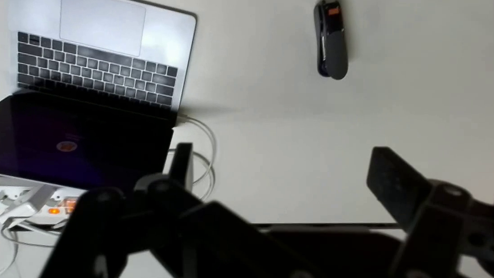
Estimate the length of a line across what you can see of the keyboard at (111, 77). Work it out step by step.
Real span: about 27.5 cm
Edges: (17, 59), (174, 89)
Span in pixels = sqrt((174 - 17)^2 + (89 - 59)^2) = 160 px
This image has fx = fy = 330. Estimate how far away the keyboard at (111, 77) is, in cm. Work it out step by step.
Depth = focal length * real span / span in pixels = 330 * 27.5 / 160 = 56.7 cm
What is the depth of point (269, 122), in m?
0.638
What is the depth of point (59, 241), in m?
0.089
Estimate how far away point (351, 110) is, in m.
0.632
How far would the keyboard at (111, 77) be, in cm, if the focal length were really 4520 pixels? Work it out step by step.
Depth = focal length * real span / span in pixels = 4520 * 27.5 / 160 = 776.9 cm
